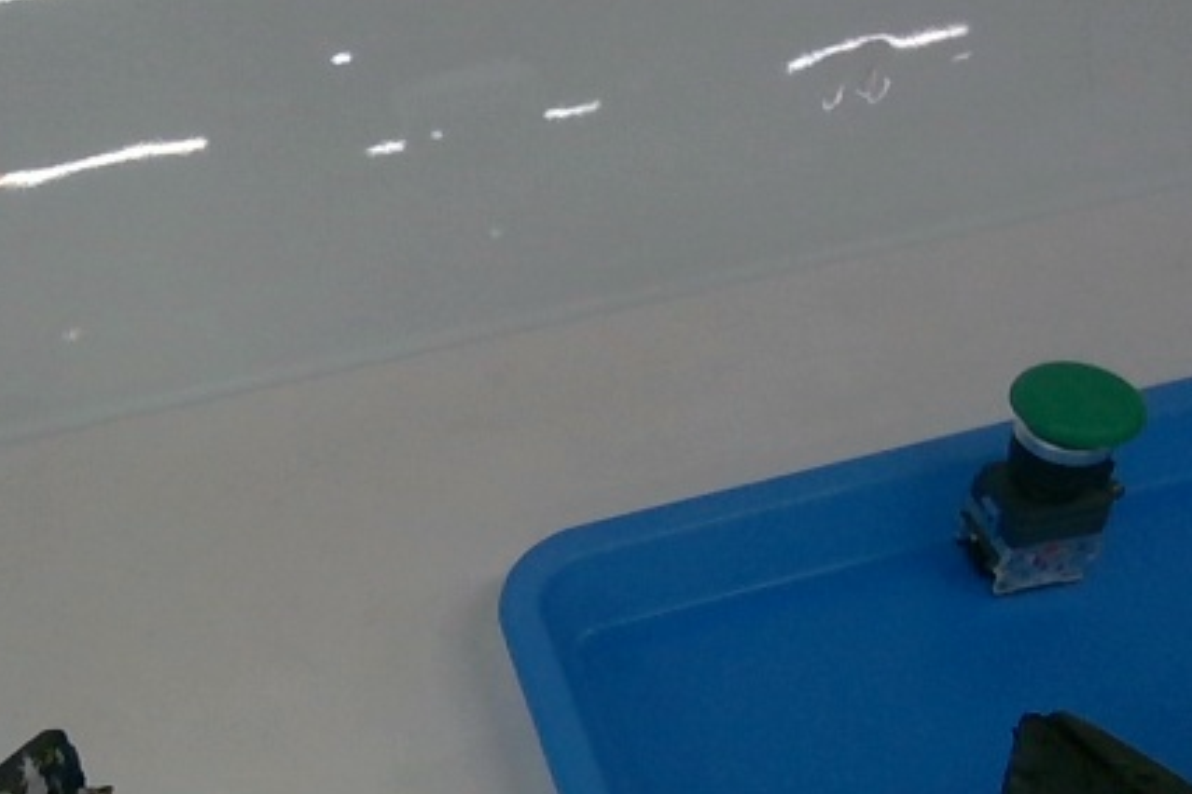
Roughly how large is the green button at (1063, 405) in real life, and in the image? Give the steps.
True size ≈ 3.7 cm
Edges: (1014, 405), (1143, 405)
Size in pixels = 1143 − 1014 = 129 px
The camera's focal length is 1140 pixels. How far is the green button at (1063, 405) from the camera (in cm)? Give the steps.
Distance = focal length × true size ÷ size in pixels = 1140 × 3.7 ÷ 129 = 32.7 cm
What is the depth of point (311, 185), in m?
0.50
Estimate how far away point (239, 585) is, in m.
0.43
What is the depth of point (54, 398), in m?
0.52
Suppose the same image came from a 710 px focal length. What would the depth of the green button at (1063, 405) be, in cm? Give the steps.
Distance = focal length × true size ÷ size in pixels = 710 × 3.7 ÷ 129 = 20.4 cm
